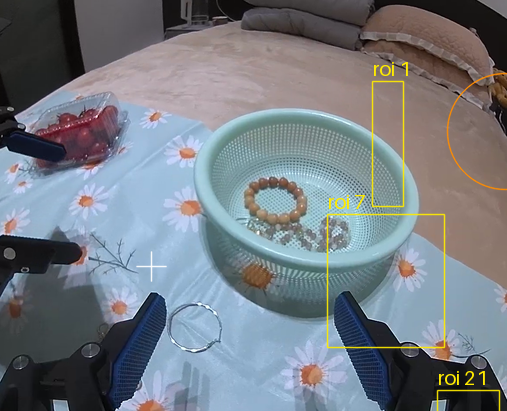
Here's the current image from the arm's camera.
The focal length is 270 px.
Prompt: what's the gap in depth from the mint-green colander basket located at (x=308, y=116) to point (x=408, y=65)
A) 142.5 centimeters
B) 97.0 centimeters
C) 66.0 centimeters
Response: C

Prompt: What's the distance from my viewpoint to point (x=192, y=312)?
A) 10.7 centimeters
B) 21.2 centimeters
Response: B

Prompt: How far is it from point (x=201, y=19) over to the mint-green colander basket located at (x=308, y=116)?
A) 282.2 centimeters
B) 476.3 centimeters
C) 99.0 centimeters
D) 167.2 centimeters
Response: D

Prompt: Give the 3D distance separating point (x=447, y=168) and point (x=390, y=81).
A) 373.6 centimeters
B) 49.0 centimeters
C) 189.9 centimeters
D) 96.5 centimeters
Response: B

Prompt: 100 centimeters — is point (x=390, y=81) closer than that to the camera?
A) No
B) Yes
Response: B

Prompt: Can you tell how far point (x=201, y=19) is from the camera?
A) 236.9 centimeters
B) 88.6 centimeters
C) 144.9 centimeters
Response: C

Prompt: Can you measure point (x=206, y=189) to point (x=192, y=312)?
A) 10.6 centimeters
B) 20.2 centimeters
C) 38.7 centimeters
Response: A

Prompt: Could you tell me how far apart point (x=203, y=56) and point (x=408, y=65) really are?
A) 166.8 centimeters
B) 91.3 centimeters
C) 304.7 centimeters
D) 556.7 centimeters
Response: B

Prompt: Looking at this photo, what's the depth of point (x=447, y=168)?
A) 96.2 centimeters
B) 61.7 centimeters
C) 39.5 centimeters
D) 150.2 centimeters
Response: C

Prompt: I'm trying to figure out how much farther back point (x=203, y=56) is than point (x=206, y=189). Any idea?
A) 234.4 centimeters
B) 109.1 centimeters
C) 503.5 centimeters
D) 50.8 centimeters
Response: D

